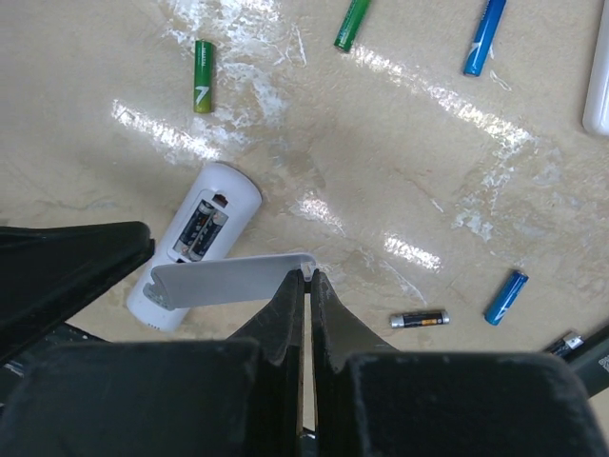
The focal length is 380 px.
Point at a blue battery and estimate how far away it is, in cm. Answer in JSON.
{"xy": [510, 290], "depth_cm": 26.1}
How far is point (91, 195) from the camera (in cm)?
27.7
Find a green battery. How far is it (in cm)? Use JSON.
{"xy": [204, 48], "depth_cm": 22.8}
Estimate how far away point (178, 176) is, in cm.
26.6
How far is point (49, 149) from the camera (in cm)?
26.8
